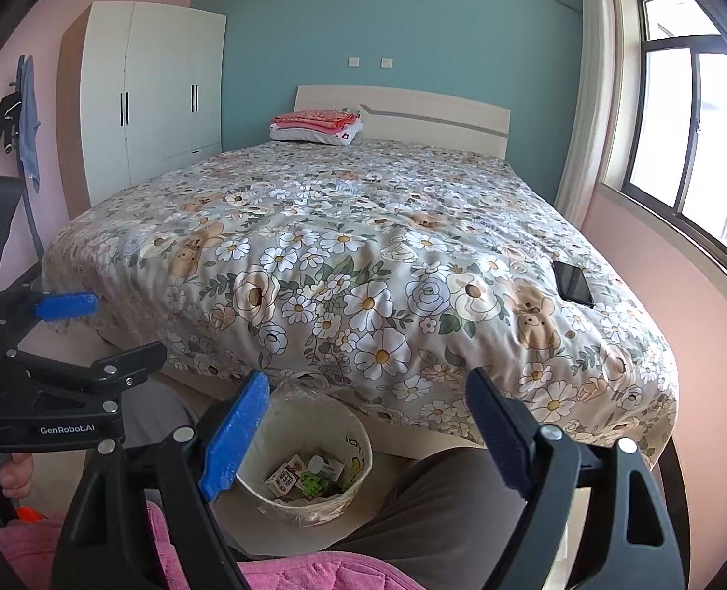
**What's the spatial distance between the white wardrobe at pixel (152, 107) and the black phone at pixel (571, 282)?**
2730 mm

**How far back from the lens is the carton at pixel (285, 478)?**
571 mm

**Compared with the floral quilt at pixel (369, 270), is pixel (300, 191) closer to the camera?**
No

